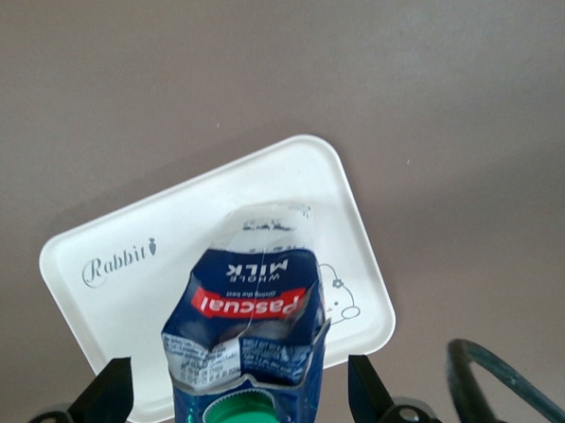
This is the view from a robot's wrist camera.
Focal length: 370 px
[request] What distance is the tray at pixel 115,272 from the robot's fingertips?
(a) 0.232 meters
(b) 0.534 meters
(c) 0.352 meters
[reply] (a)
